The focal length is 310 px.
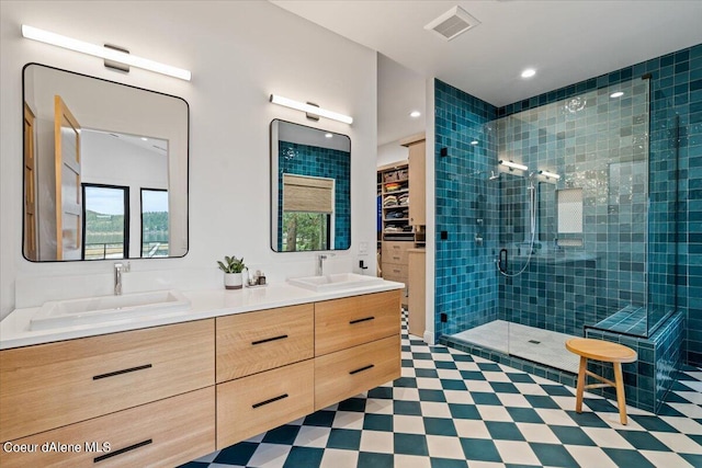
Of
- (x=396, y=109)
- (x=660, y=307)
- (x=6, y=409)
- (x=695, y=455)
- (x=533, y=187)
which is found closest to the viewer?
(x=6, y=409)

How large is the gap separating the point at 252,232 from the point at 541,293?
3274mm

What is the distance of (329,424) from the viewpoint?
197cm

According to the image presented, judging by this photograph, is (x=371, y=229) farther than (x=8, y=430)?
Yes

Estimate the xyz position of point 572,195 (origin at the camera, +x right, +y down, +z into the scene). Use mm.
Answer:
(2293, -398, 3260)

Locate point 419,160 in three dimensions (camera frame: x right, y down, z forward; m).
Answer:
(0.80, -0.86, 3.66)

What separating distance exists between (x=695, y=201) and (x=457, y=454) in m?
3.08

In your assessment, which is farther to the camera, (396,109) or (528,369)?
(396,109)

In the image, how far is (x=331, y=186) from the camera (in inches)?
101

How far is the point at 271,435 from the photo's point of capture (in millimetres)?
1867

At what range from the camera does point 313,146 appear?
246 cm

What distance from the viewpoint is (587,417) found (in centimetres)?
203

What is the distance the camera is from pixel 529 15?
7.47ft

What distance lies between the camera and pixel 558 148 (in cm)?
335

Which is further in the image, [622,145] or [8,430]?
[622,145]

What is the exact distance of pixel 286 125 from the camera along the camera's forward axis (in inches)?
91.0

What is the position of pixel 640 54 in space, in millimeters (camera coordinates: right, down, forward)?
(2582, -1607, 2807)

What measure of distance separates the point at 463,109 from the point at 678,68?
71.4 inches

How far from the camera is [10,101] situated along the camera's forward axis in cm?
145

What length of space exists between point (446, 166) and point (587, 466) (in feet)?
8.49

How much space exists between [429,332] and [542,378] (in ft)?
3.46

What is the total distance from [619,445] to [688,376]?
1554mm

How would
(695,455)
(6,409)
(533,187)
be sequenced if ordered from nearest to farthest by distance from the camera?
(6,409) < (695,455) < (533,187)
